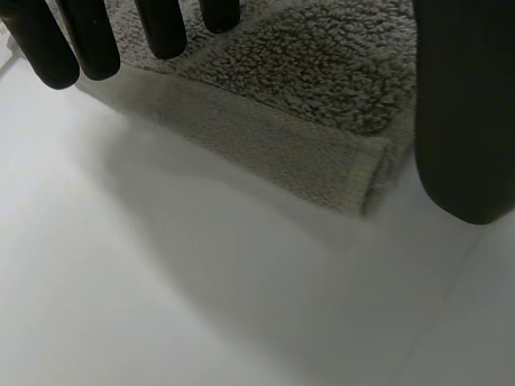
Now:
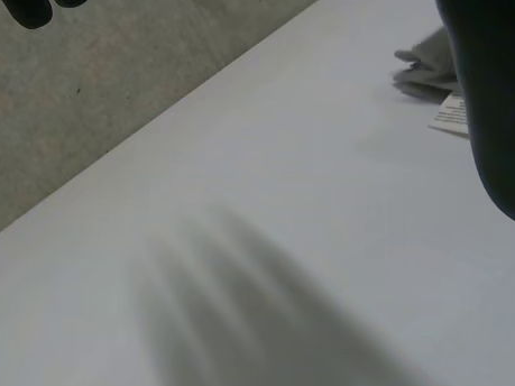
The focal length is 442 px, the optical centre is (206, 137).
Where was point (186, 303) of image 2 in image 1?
[122, 146]
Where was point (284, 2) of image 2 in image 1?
out of view
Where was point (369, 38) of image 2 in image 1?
out of view
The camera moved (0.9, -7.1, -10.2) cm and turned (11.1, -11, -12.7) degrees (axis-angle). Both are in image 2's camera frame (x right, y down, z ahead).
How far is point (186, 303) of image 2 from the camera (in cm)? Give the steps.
Same point in image 1: (122, 146)
Lens distortion: small
With the camera's turn undone = (122, 146) rotated by (-11.1, 11, 12.7) degrees = (197, 222)
Disparity in y = 222 - 303 = -81 px
Pixels from centre = 222 - 137 = 85 px
Depth = (focal length * move down - pixels from centre * move ahead) / disparity = (442 * (-7.1) - 85 * (-10.2)) / (-81) = (-3138.2 - (-867)) / (-81) = -2271.2 / (-81) = 28.0 cm
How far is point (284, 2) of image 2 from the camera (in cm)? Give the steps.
Same point in image 1: out of view, so can't triangulate
Depth ~ 72.9 cm
